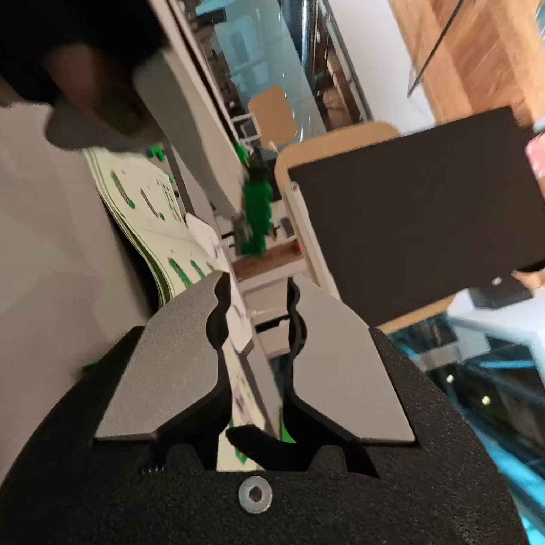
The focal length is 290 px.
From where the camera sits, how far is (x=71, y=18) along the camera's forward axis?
7.8 cm

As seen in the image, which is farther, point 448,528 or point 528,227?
point 528,227

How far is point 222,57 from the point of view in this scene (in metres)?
4.362

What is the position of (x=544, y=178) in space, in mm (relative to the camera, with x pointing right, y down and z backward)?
(2703, -906, -3127)

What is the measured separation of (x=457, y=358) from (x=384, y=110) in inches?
128.22

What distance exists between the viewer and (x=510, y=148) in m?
0.559

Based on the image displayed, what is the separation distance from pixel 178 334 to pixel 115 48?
82 mm

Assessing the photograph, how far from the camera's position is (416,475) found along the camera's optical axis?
0.177 ft

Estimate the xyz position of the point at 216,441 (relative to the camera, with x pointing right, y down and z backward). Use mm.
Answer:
(-51, 152, -239)

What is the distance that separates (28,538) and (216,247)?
48.7 centimetres

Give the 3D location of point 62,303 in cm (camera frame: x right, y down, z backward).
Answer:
(-11.5, 1.8, -14.9)

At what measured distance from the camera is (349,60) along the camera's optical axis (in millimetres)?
4019

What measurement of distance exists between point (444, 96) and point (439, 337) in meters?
2.997

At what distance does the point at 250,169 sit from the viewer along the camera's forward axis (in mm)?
127

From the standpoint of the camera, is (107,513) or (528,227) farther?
(528,227)

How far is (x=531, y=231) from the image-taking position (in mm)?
543

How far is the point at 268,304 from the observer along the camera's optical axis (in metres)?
3.986

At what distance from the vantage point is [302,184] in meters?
0.469

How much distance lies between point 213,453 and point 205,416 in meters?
0.205

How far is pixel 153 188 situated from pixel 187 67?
281mm
